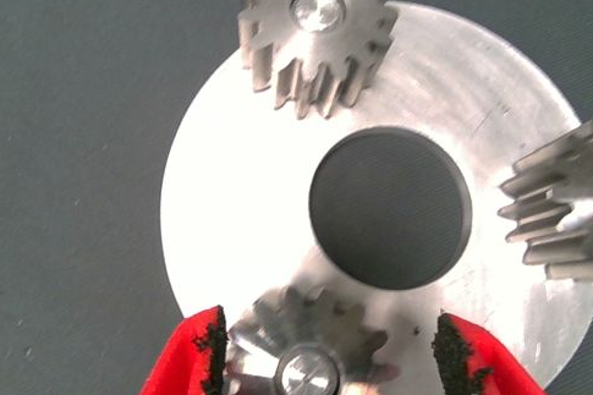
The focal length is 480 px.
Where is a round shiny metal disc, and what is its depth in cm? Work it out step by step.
Pixel: (454, 84)
Opposite edges: (206, 83), (580, 339)
Size in pixels = sqrt((580 - 206)**2 + (339 - 83)**2) = 453 px
Real size ~ 13.7 cm
Depth = focal length * real size / size in pixels = 480 * 13.7 / 453 = 14.5 cm
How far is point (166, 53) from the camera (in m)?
0.151
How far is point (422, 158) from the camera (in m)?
0.151
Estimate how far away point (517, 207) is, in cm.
14.0
